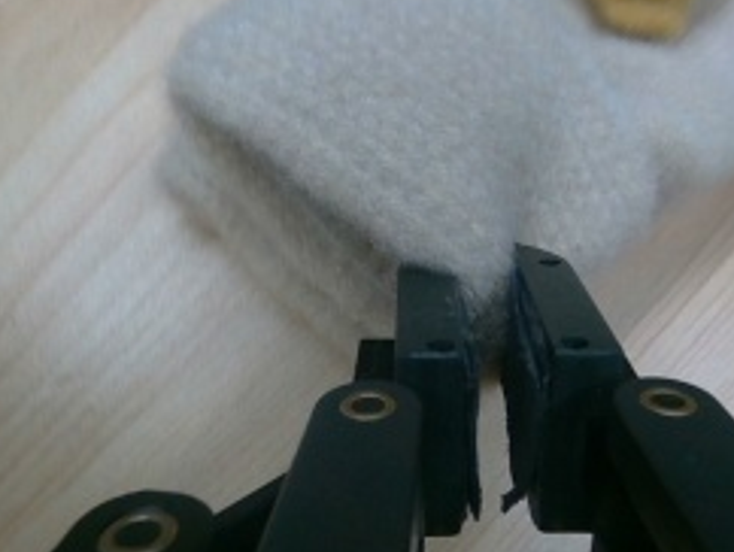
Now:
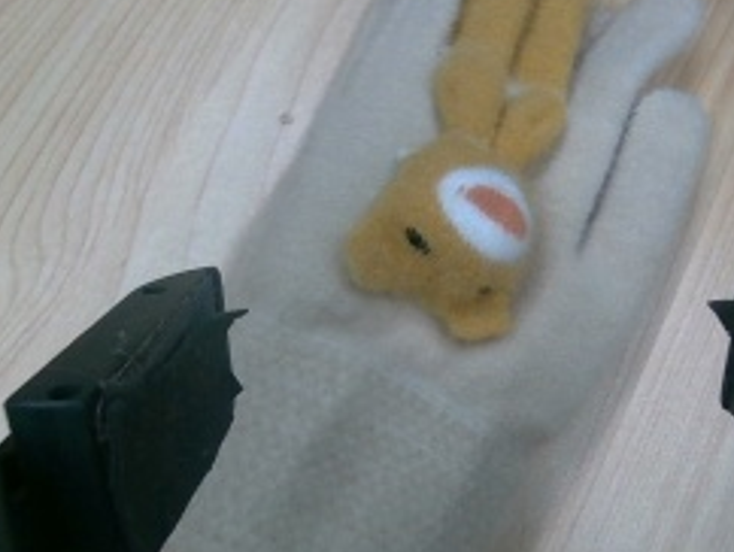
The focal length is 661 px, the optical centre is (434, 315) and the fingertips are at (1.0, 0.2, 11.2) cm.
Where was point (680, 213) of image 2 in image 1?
out of view
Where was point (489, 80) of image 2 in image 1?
out of view
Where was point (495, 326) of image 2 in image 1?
[665, 23]
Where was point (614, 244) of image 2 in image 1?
out of view
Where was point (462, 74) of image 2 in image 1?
out of view
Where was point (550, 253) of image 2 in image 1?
out of view
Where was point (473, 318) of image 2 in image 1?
[639, 4]
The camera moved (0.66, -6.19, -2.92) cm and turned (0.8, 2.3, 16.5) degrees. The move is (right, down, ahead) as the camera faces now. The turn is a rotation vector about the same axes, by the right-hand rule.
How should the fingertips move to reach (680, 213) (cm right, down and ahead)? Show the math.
Same point in image 1: out of view, so can't triangulate
Depth ≈ 17.2 cm
Right of the camera = (x - centre x) × depth / focal length = (680 - 434) × 17.2 / 661 = 6.4 cm
Down from the camera = (y - centre y) × depth / focal length = (213 - 315) × 17.2 / 661 = -2.7 cm
Offset = (right, down, depth) - fingertips = (6.4, -2.7, 17.2) - (1.0, 0.2, 11.2) = (5.4, -2.9, 6.0) cm
Between the fingers? no
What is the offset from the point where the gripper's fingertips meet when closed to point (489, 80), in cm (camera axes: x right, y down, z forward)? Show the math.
Same point in image 1: out of view, so can't triangulate
Depth ≈ 16.3 cm
Right of the camera = (x - centre x) × depth / focal length = (489 - 434) × 16.3 / 661 = 1.4 cm
Down from the camera = (y - centre y) × depth / focal length = (80 - 315) × 16.3 / 661 = -5.8 cm
Offset = (right, down, depth) - fingertips = (1.4, -5.8, 16.3) - (1.0, 0.2, 11.2) = (0.4, -6.0, 5.1) cm
Between the fingers? no
